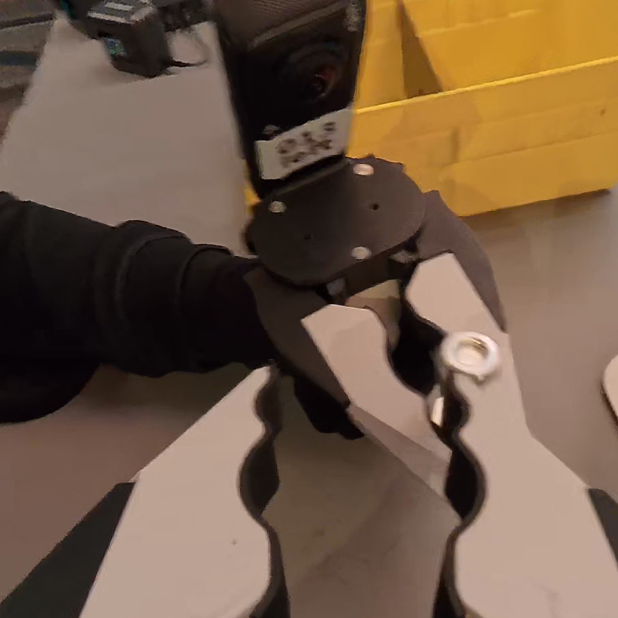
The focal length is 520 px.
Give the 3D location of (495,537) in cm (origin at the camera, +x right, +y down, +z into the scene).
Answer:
(3.0, 3.6, 7.3)

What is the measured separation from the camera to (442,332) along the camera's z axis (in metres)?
0.193

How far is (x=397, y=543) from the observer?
0.256m

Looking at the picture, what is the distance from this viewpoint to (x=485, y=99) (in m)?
0.353

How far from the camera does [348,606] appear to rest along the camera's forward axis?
0.780 feet

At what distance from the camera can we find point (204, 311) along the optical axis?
31.1 centimetres

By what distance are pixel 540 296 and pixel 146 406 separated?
281 mm

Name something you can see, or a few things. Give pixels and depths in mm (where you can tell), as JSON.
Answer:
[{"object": "yellow divided bin", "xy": [513, 98], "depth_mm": 355}, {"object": "bolt", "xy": [436, 409]}, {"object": "nut", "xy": [467, 354], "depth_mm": 152}]

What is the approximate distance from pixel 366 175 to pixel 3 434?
0.297 metres

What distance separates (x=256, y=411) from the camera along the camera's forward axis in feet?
0.377

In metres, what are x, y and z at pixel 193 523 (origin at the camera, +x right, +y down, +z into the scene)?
(-0.019, 0.035, 0.080)

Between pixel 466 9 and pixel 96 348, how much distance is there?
430 millimetres

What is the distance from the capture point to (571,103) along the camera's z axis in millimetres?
360

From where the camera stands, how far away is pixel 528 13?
0.518m
